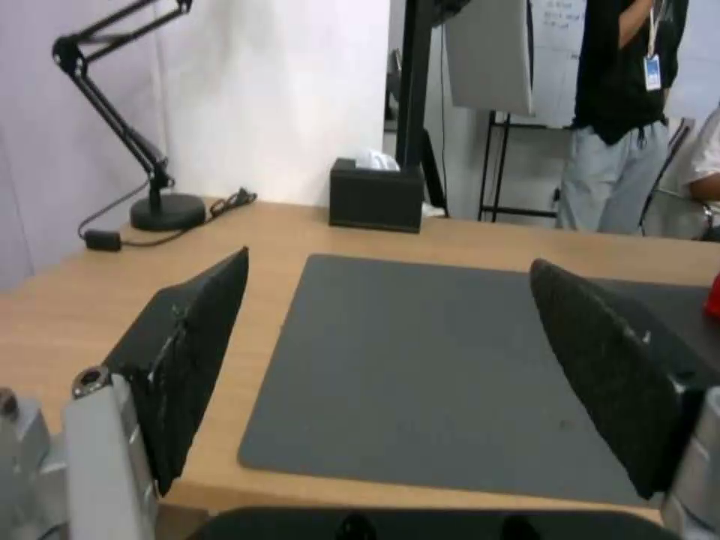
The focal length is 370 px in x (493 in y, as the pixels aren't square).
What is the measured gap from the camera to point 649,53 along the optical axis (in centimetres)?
155.6

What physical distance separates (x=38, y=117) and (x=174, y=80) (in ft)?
1.097

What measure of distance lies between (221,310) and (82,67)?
813 millimetres

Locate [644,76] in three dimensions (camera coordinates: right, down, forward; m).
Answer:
(1.233, -0.629, 1.573)

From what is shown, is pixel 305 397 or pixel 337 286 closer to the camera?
pixel 305 397

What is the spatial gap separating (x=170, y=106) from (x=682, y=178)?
7.603 ft

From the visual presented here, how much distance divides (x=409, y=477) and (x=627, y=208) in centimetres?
200.9

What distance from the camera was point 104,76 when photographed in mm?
834

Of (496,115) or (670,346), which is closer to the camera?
(670,346)

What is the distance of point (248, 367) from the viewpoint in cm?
42.3

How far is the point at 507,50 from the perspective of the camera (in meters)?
1.677

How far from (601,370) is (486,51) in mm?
1929

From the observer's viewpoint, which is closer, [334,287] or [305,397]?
[305,397]

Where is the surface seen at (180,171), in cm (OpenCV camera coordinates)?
(-45.4, -18.6, 91.6)

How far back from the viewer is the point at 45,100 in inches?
33.45

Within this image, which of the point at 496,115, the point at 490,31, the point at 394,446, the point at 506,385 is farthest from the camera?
the point at 496,115

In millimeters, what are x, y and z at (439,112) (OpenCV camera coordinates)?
(617, -913, 2833)

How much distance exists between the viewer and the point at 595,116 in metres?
1.665

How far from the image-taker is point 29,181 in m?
0.908

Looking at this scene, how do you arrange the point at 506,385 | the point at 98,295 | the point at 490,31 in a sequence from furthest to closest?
the point at 490,31
the point at 98,295
the point at 506,385

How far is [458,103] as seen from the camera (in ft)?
6.723

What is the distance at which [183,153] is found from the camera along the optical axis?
35.52 inches

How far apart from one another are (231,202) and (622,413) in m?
0.860
